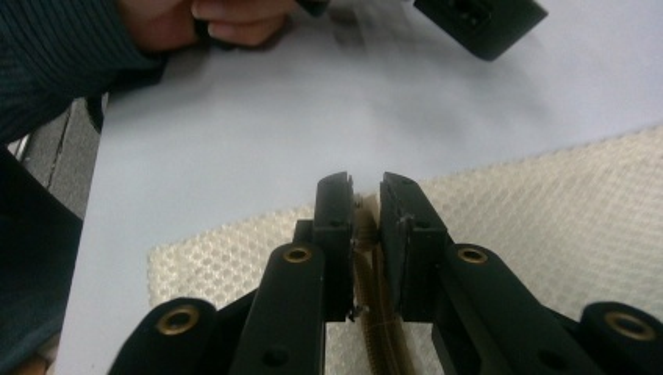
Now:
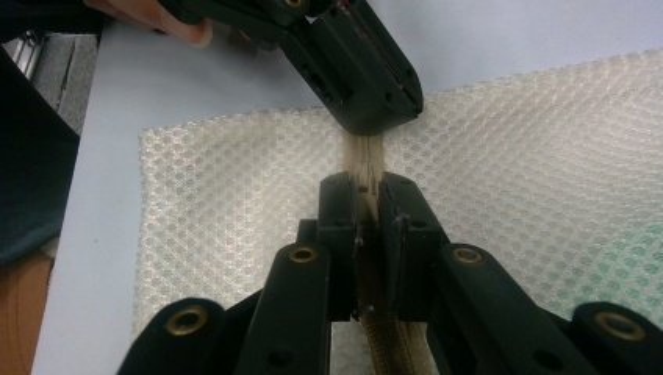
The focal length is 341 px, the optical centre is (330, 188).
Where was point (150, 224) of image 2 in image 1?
hidden
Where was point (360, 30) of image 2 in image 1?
moved
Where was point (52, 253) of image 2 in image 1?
[51, 354]
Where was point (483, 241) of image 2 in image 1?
hidden
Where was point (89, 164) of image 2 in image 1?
[86, 278]
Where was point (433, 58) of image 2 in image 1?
[419, 151]
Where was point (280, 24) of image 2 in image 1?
moved
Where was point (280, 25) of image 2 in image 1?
moved
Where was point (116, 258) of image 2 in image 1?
out of view
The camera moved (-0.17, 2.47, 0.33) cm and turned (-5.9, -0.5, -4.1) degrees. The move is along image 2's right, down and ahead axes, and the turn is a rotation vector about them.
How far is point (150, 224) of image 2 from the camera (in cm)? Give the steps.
In image 1: hidden, so can't triangulate
Depth by eye ≈ 12.1 cm
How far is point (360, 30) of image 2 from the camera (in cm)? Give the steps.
In image 1: it moved, so can't triangulate
Depth by eye ≈ 9.1 cm
